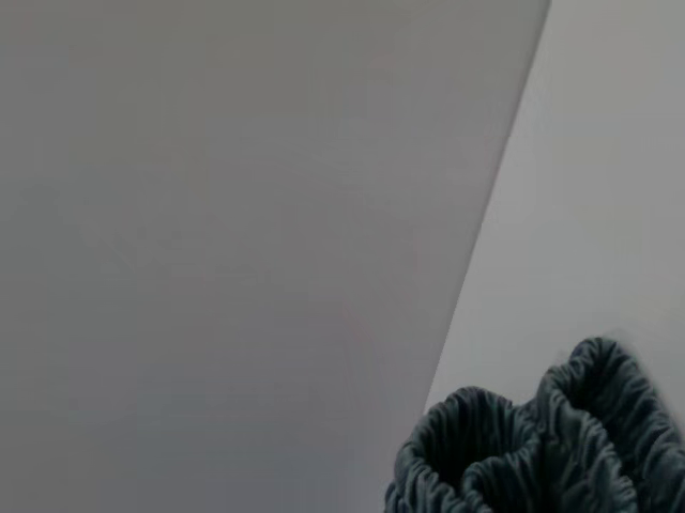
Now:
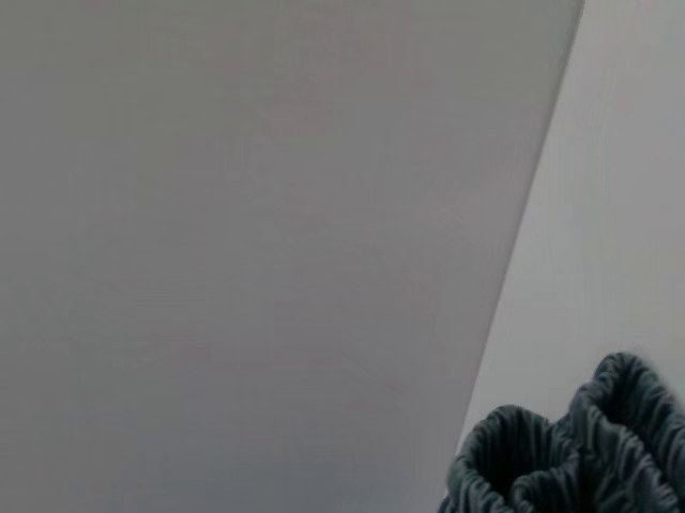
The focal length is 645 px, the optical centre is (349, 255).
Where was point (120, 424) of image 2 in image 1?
[61, 393]
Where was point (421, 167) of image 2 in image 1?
[394, 115]
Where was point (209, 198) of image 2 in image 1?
[158, 143]
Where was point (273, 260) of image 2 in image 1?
[231, 214]
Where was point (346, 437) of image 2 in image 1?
[309, 404]
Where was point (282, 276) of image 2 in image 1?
[241, 232]
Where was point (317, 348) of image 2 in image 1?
[279, 311]
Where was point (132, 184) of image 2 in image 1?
[69, 125]
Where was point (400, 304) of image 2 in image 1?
[369, 264]
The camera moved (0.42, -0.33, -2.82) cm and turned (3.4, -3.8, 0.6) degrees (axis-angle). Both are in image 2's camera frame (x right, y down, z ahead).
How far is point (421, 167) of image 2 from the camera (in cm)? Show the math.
Same point in image 1: (394, 115)
Lens distortion: small
Without the rotation = (394, 115) rotated by (-3.4, 3.8, -0.6) degrees = (435, 153)
Disparity in x = 435 − 421 = 14 px
Pixels from centre = 435 − 349 = 86 px
Depth = (focal length × move right − pixels from centre × move ahead) / disparity = (645 × 0.42 − 86 × (-2.82)) / 14 = (270.9 − (-242.52)) / 14 = 513.42 / 14 = 36.7 cm
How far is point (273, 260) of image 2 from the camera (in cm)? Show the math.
Same point in image 1: (231, 214)
Lens distortion: small
Without the rotation = (231, 214) rotated by (-3.4, 3.8, -0.6) degrees = (275, 254)
Disparity in y = 254 − 260 = -6 px, too small to triangulate
Estimated depth ≈ 36.1 cm
